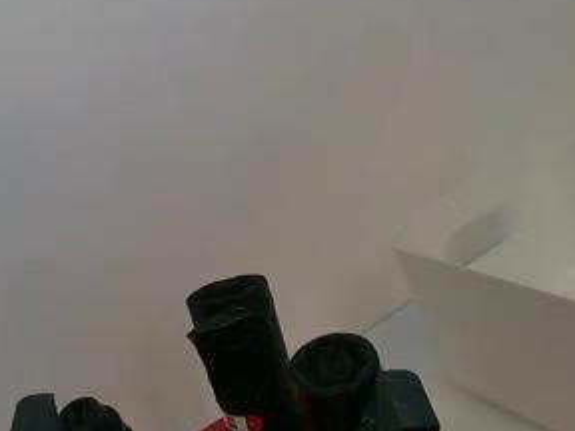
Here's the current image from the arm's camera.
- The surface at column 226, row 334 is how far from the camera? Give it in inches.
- Its depth is about 16.8 in.
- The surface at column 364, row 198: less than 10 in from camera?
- No.
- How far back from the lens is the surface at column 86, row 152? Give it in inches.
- That's 20.3 in.
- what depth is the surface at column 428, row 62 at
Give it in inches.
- The depth is 26.0 in.
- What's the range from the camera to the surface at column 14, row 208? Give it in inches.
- Approximately 19.5 in.
